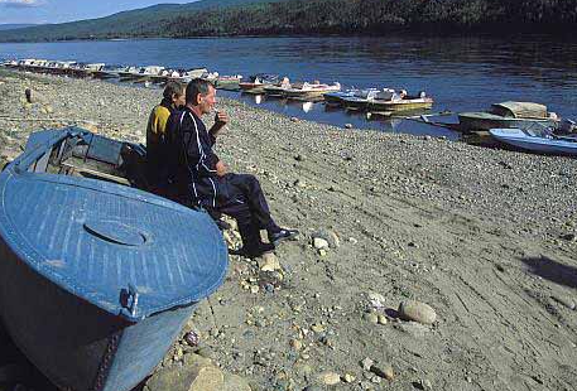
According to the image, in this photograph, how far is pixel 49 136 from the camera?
21.2ft

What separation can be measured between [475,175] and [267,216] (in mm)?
8982

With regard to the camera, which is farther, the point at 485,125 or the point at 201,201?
the point at 485,125

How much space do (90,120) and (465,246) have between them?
1024 cm

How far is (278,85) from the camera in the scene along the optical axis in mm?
31670

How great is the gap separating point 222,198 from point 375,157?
9794 millimetres

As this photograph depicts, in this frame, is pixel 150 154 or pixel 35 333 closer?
pixel 35 333

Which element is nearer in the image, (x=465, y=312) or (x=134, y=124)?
(x=465, y=312)

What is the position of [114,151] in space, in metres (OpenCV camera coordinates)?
(-2.55, -0.64, 7.63)

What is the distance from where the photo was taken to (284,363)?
4739 millimetres

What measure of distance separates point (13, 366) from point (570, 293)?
6.61 meters

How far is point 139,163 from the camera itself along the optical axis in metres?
7.37

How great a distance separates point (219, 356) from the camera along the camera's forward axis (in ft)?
15.5

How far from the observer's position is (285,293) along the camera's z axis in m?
5.87

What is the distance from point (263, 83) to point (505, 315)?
2784 cm

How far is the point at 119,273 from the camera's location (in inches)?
142

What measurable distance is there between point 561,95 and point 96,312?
32134 mm

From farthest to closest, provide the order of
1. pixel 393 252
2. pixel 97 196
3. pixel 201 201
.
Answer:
1. pixel 393 252
2. pixel 201 201
3. pixel 97 196

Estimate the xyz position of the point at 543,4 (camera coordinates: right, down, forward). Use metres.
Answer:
(37.30, -28.02, 77.51)

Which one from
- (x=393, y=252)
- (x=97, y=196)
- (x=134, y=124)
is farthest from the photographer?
(x=134, y=124)

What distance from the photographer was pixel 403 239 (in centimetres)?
835

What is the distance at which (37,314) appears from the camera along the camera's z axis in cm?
355

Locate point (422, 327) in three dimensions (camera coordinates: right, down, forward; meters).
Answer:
(1.41, 1.39, 5.67)
